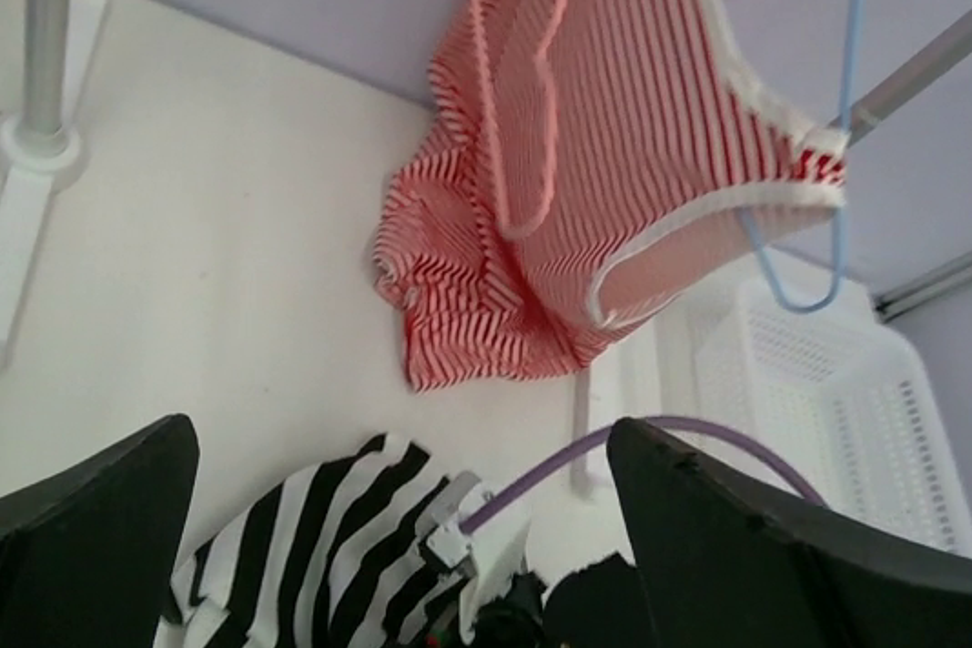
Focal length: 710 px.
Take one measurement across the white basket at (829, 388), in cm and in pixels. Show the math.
True size ≈ 28.7 cm
Opposite edges: (724, 321), (960, 487)
Size in pixels = √((960 - 724)² + (487 - 321)²) = 289 px
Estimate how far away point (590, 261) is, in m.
0.496
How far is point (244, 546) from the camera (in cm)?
44.0
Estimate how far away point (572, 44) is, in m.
0.508
